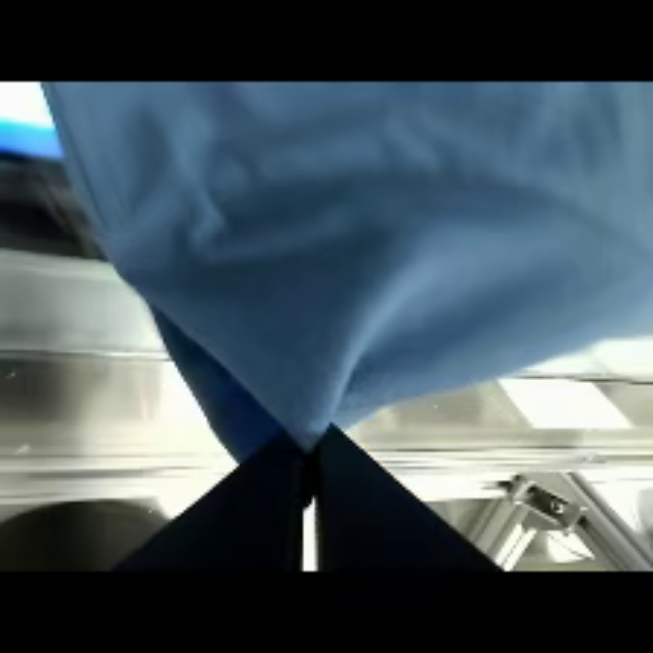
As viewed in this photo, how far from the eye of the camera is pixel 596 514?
37.1cm

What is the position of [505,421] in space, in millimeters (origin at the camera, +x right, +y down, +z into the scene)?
(107, 44, 373)

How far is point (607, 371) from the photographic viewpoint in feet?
1.24

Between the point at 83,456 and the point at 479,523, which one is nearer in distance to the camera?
the point at 83,456

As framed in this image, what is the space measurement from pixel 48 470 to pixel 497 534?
24.8 centimetres

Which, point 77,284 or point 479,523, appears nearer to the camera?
point 77,284

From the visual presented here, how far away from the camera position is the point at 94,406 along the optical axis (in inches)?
10.94

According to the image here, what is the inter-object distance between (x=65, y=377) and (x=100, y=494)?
0.07 metres

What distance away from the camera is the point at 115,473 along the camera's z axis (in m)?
0.30

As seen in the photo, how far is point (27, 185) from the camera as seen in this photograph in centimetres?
22.2

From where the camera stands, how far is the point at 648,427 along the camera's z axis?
1.388 feet

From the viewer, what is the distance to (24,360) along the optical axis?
0.26m

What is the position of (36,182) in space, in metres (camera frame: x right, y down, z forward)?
(-0.085, -0.050, 0.222)

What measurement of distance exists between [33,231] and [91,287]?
0.03 m

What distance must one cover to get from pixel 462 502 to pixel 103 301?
243 millimetres

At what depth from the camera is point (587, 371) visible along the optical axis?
372 mm

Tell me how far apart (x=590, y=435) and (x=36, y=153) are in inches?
13.16

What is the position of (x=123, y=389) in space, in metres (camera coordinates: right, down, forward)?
(-0.072, 0.020, 0.278)

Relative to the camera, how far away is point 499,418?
1.213ft

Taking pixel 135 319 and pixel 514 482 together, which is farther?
pixel 514 482

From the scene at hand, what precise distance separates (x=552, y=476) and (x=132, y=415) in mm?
240
